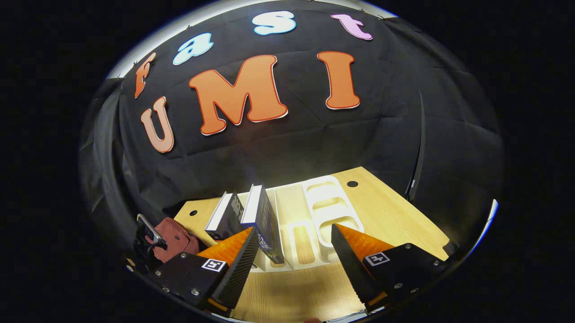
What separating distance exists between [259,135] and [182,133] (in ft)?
1.220

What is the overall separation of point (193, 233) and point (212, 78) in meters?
0.785

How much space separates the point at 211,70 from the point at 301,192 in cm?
64.9

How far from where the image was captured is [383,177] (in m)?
0.754

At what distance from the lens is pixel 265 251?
11.90 inches

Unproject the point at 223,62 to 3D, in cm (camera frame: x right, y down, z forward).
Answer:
(-26.3, -47.9, 40.3)

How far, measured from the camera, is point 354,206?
20.44 inches

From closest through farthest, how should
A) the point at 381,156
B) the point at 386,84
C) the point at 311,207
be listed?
the point at 311,207 → the point at 386,84 → the point at 381,156

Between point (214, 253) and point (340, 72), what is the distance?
71.4 cm

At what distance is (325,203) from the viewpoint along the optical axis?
0.366 metres

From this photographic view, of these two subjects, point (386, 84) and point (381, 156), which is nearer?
point (386, 84)

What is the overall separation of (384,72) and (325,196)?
75.7 centimetres

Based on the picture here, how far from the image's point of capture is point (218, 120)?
522 mm

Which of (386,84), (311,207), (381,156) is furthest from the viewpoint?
(381,156)

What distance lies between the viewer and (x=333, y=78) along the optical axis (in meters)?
0.481

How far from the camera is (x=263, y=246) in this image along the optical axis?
11.38 inches

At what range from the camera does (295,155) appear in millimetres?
656

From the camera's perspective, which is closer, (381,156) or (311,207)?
(311,207)

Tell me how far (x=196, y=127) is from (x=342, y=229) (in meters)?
0.657

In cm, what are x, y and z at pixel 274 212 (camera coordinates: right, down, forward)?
(-4.4, 17.5, 44.4)

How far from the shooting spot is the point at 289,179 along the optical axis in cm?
72.1

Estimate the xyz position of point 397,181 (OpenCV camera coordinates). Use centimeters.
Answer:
(75.4, 12.8, 78.4)

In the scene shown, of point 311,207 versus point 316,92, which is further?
point 316,92
